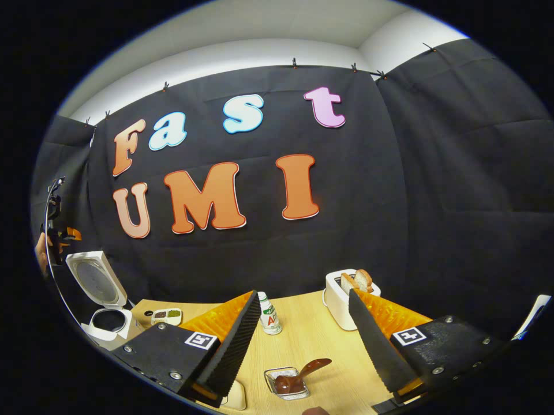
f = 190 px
- pixel 297,340 distance to camera: 42.4 cm
- farther from viewpoint pixel 445,251 vs pixel 304,87: Pixel 304,87
- which farther pixel 299,340 or pixel 257,159: Pixel 257,159
- pixel 179,223 z-depth: 73.3 cm
- pixel 268,93 depth estimate: 69.8 cm
- estimated 3D distance, pixel 257,159 to pixel 445,251: 91.9 cm
